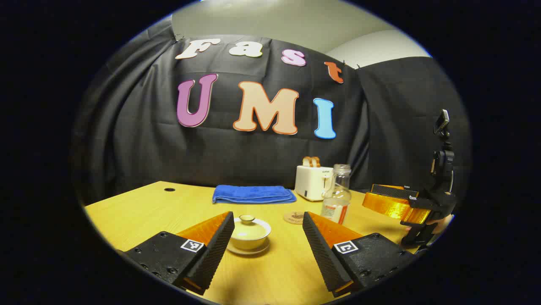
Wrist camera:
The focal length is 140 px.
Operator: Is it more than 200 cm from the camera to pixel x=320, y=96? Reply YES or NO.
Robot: NO
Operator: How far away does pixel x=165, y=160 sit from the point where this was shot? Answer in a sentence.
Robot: The depth is 57.1 cm.
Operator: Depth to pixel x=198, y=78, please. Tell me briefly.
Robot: Looks like 58.1 cm.
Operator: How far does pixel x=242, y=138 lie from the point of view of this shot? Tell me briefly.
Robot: Roughly 66.3 cm from the viewpoint.
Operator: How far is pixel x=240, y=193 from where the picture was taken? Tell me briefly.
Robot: 54.8 cm from the camera.
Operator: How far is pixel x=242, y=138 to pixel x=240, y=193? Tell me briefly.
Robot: Around 30.4 cm.
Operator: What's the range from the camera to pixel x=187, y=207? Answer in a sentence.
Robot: It's 34.4 cm away.
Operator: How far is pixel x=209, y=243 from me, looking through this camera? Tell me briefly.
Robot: 7.0 cm, roughly.
